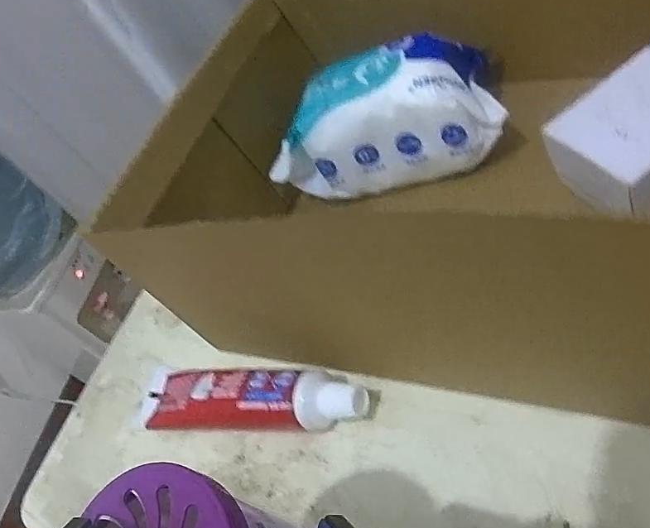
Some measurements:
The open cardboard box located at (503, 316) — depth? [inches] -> 7.7 inches.
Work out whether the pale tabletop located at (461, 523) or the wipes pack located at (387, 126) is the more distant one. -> The wipes pack.
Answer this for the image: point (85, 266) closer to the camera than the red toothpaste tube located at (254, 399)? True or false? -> False.
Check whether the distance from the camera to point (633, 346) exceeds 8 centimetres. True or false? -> True.
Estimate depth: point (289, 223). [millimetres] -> 207 millimetres.
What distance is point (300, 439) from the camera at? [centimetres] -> 28.6 centimetres.
